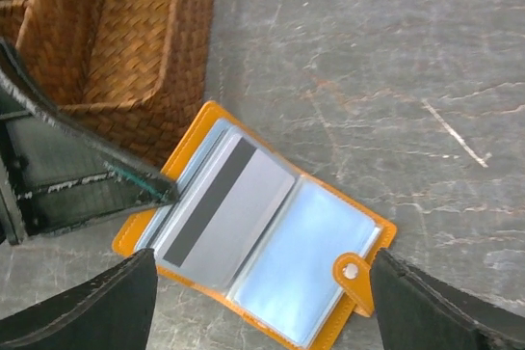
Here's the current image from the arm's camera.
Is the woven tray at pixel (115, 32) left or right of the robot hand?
Left

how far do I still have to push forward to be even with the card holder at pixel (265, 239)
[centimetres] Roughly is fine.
Approximately 7cm

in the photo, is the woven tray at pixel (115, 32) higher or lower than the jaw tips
Higher

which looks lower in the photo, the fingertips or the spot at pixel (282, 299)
The spot at pixel (282, 299)

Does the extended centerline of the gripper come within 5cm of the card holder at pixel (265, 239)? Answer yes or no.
No

